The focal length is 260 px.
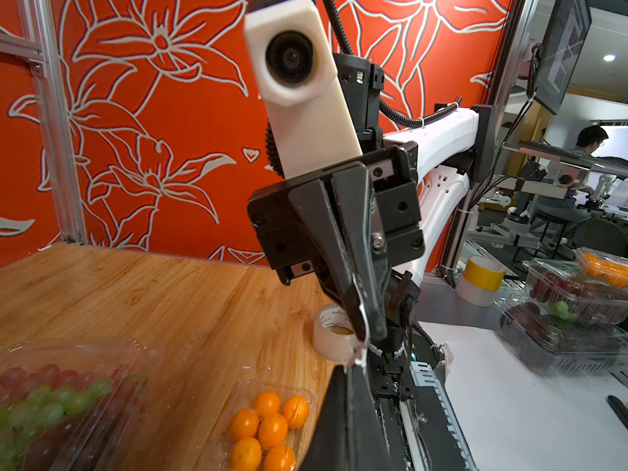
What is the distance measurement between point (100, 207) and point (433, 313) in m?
0.890

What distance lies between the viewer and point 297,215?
143 millimetres

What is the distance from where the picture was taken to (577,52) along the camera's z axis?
559 millimetres

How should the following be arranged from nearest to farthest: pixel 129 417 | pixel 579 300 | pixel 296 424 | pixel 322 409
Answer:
pixel 322 409 → pixel 129 417 → pixel 296 424 → pixel 579 300

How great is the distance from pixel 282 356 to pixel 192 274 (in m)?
0.311

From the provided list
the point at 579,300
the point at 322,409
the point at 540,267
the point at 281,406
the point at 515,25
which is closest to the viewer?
the point at 322,409

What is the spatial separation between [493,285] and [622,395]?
272mm

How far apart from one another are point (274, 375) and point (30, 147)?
71.8 cm

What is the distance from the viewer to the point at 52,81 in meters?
0.643

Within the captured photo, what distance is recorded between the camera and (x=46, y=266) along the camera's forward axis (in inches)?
24.24

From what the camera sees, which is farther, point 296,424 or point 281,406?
point 281,406

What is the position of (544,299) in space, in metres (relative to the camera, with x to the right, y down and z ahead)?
(0.462, 0.120, 0.483)

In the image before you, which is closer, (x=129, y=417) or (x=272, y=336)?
(x=129, y=417)

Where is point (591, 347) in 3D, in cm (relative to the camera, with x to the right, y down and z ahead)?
(50.4, 19.1, 43.0)

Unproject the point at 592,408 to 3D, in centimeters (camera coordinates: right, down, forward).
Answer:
(46.2, 26.9, 39.6)

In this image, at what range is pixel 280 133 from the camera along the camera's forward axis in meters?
0.149

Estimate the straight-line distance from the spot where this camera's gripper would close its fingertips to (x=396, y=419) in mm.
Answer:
348

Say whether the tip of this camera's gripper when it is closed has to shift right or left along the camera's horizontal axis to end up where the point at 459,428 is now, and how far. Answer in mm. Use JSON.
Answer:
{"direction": "right", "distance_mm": 195}

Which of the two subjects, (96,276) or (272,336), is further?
(96,276)

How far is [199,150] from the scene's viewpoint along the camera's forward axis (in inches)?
27.58

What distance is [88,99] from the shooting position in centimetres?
67.0

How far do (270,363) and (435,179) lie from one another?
38.3cm

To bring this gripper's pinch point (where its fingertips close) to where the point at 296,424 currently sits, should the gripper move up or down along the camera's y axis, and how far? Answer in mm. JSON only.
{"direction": "down", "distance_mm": 166}

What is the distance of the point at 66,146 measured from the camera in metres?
0.697

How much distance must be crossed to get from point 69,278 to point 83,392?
1.258 ft

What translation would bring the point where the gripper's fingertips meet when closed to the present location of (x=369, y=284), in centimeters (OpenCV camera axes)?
(1.3, -2.8, 1.5)

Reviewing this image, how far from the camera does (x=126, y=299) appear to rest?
1.787 ft
